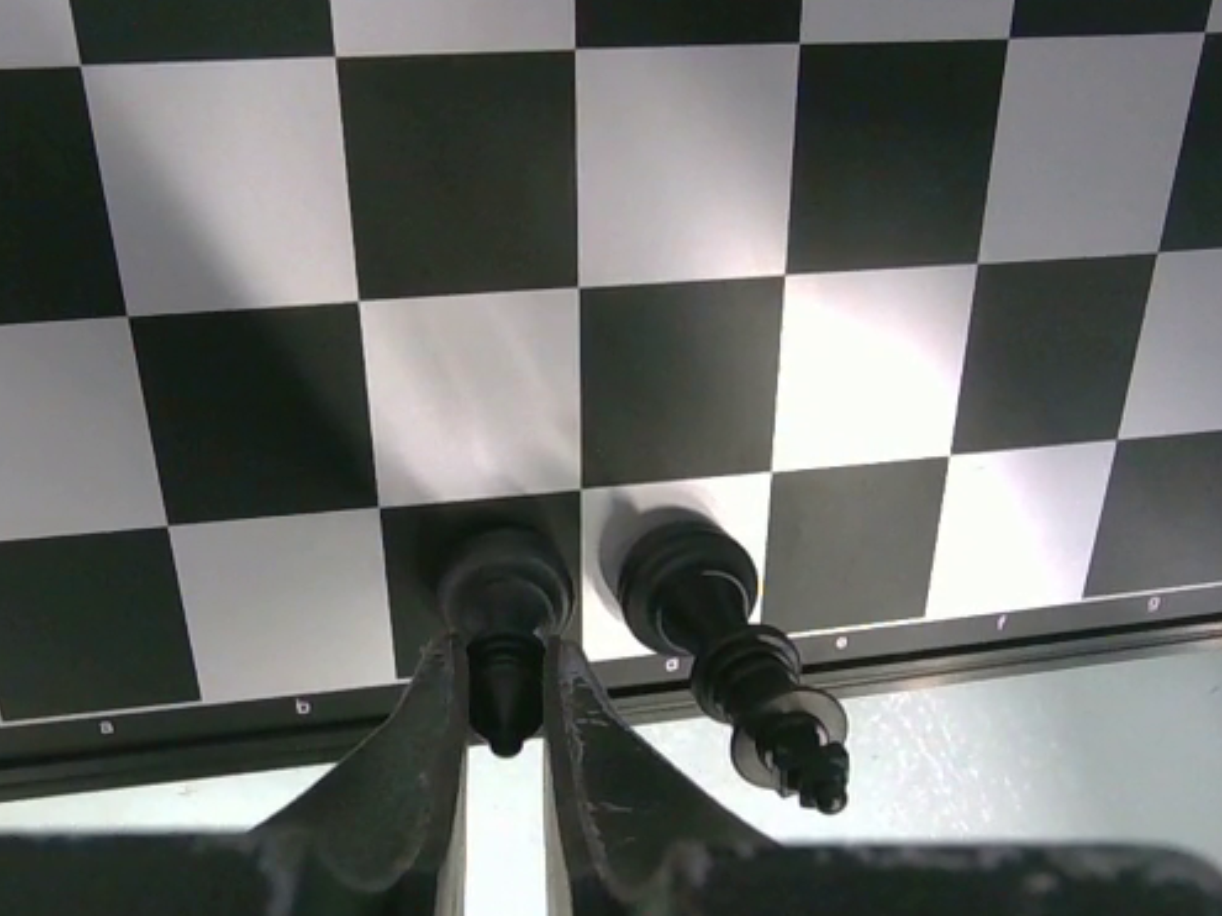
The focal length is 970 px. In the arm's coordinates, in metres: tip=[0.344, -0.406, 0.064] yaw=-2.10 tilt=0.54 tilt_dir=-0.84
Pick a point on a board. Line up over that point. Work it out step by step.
Board: pixel (230, 267)
Where the gripper would land: (492, 589)
Gap right in the picture ≈ -0.038 m
Gap up in the picture ≈ 0.054 m
Picture right, in the arm's axes = (cos(yaw), sin(yaw)) = (cos(-2.10), sin(-2.10)) = (-0.505, -0.863)
Picture up, in the arm's axes = (-sin(yaw), cos(yaw)) = (0.863, -0.505)
Move = gap right × picture right + gap up × picture up = -0.038 × (-0.505, -0.863) + 0.054 × (0.863, -0.505) = (0.066, 0.006) m
Goal = tip + move = (0.344, -0.406) + (0.066, 0.006) = (0.410, -0.400) m
Length of the move = √(0.066² + 0.006²) = 0.066 m
Lined up to begin with (within 0.02 m)? 0.066 ≥ 0.02, so no
